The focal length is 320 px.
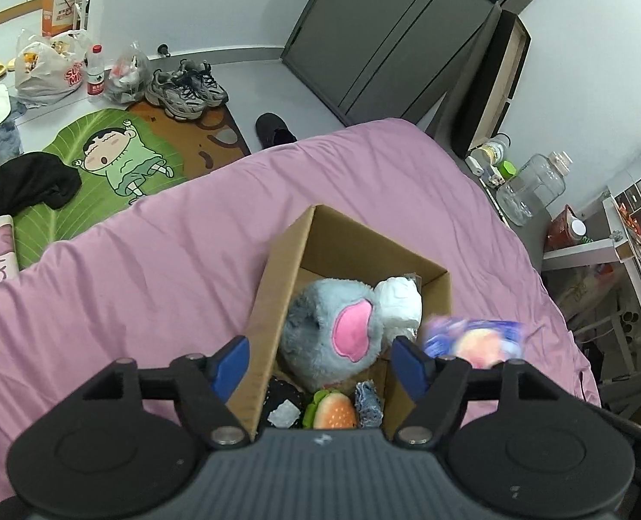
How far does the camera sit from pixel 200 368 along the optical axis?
0.319ft

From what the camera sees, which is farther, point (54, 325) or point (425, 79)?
point (425, 79)

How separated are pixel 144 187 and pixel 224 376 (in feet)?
2.843

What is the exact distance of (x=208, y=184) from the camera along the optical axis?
0.345 m

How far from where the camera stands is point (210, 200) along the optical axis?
1.091 ft

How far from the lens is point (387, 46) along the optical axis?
3.447 ft

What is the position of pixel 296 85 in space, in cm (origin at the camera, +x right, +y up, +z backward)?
(-11.6, 82.5, -135.4)

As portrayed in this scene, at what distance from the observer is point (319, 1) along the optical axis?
3.675ft

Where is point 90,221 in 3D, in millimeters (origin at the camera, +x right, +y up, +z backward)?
(-603, 103, -677)

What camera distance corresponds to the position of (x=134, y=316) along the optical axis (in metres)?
0.243

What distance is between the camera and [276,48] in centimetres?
132.8

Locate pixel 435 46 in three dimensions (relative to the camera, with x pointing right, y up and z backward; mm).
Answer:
(420, 787, -927)

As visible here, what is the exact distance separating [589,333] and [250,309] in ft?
3.672

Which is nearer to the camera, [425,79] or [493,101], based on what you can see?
[493,101]

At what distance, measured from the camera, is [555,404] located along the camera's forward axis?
2.29 inches

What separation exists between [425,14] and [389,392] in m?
1.235

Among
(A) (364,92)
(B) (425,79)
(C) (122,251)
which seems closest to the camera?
(C) (122,251)

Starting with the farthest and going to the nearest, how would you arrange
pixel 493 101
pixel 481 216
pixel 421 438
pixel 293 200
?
pixel 493 101 → pixel 481 216 → pixel 293 200 → pixel 421 438

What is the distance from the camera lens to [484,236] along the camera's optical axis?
1.740 ft

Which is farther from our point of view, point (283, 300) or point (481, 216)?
point (481, 216)

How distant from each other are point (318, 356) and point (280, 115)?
1179 mm

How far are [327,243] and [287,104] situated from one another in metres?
1.163

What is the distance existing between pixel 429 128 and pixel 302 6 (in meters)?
1.059
